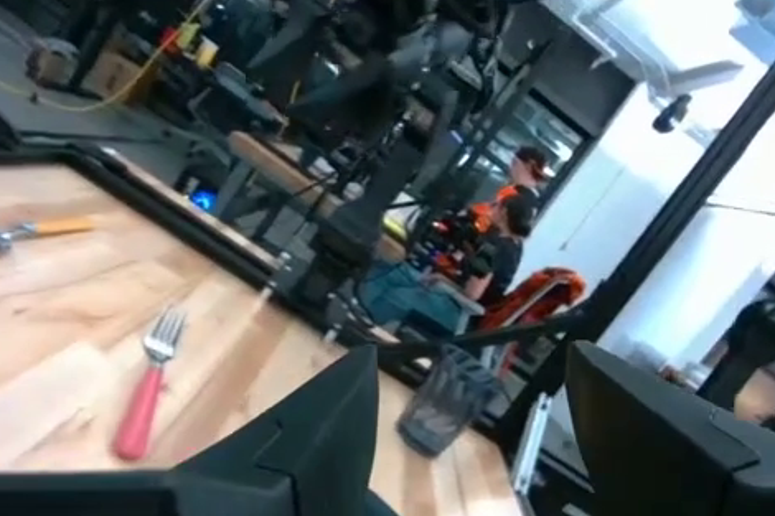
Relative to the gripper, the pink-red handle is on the left.
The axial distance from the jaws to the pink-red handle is 22 cm.
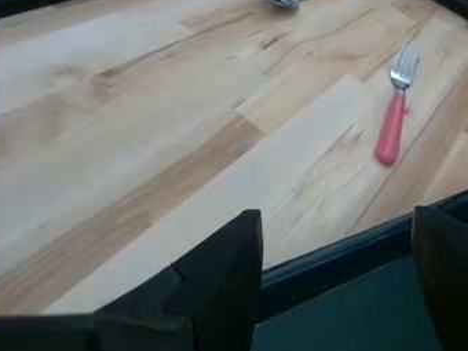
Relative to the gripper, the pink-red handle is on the right.
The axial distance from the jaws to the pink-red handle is 31 cm.
